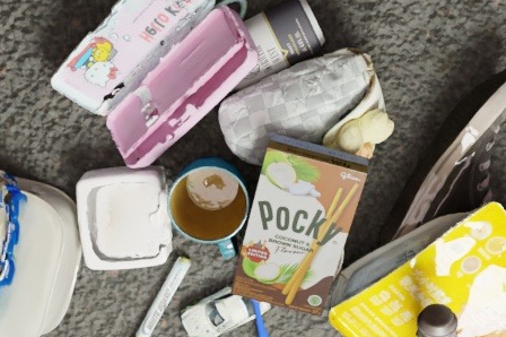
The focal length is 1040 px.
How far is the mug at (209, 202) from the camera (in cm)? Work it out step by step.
Endpoints: (224, 160), (224, 258)
True span ≈ 10.5 cm
Apparent span = 258 − 160 = 98 px
Depth = focal length × true span ÷ apparent span = 1040 × 10.5 ÷ 98 = 111.4 cm
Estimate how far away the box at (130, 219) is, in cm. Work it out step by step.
Endpoints: (122, 166), (122, 270)
True span ≈ 11.2 cm
Apparent span = 270 − 166 = 104 px
Depth = focal length × true span ÷ apparent span = 1040 × 11.2 ÷ 104 = 112.0 cm
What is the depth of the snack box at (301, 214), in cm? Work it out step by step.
Endpoints: (320, 145), (278, 304)
True span ≈ 17.0 cm
Apparent span = √((320 − 278)² + (304 − 145)²) = 164 px
Depth = focal length × true span ÷ apparent span = 1040 × 17.0 ÷ 164 = 107.8 cm
